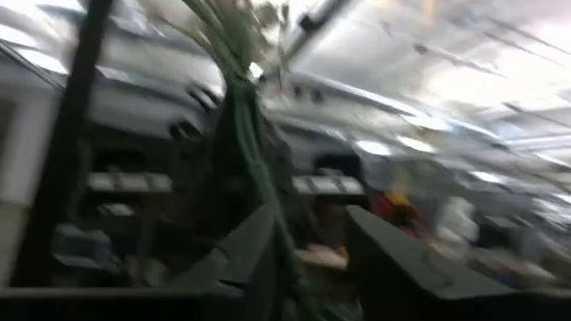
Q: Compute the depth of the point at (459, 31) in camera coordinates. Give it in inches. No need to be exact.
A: 122 in from the camera.
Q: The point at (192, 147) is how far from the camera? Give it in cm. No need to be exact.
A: 19 cm from the camera.
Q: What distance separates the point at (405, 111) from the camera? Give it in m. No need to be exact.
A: The camera is 4.55 m from the point at (405, 111).
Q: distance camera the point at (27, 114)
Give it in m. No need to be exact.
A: About 4.32 m from the camera.
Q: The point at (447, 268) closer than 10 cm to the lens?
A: Yes
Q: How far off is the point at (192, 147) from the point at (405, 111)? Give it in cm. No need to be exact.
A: It comes to 472 cm.
